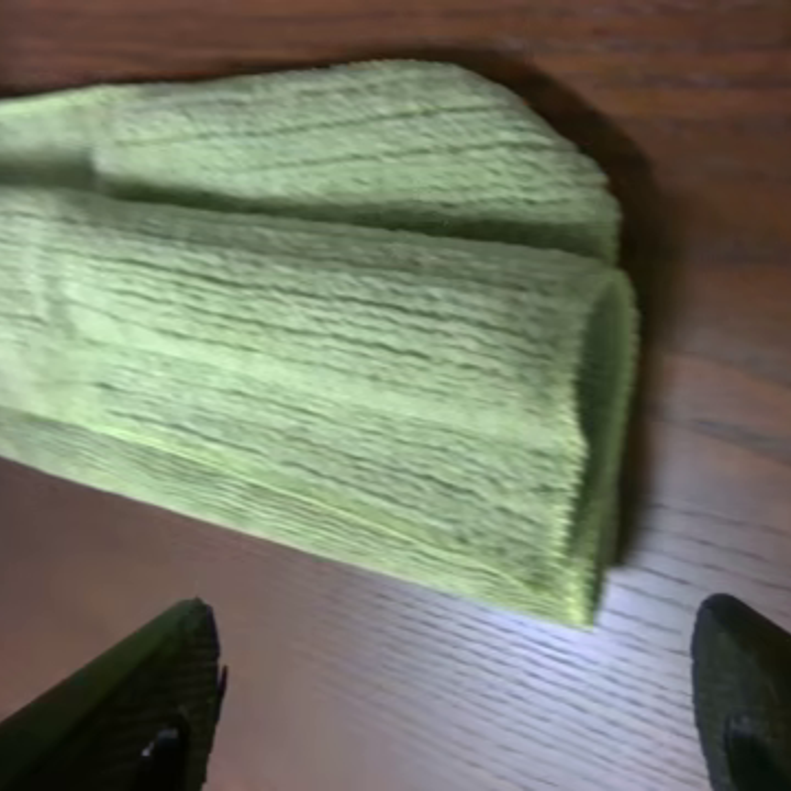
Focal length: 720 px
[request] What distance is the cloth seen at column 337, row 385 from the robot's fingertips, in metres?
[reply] 0.077
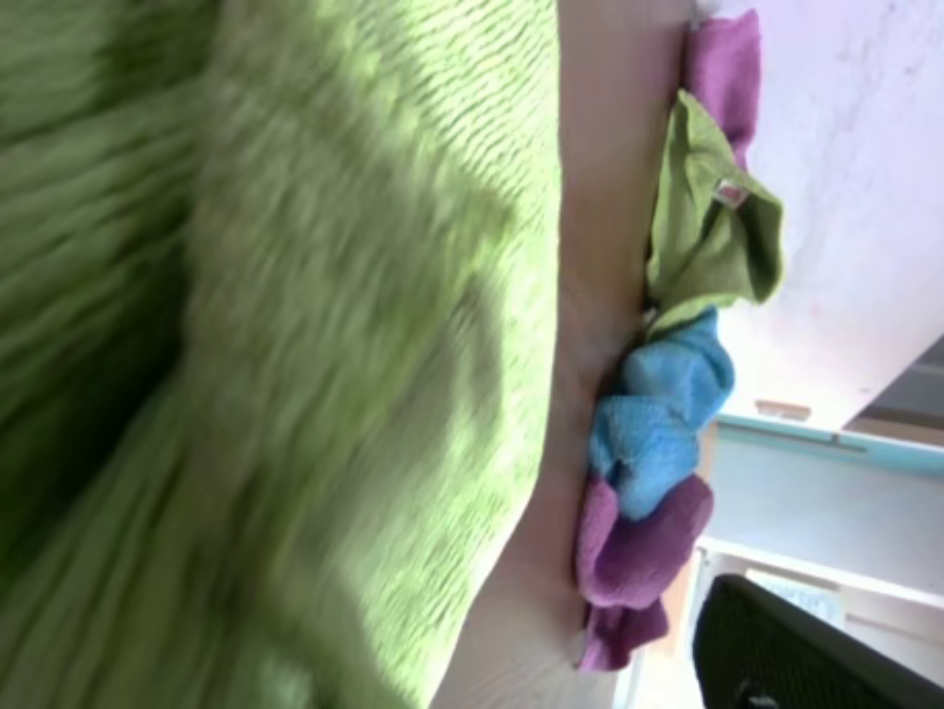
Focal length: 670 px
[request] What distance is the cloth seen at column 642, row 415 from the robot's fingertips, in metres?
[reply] 0.349
